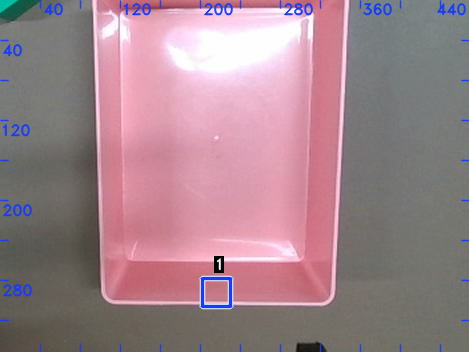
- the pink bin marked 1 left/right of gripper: right
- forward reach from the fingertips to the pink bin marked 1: 37.4 centimetres
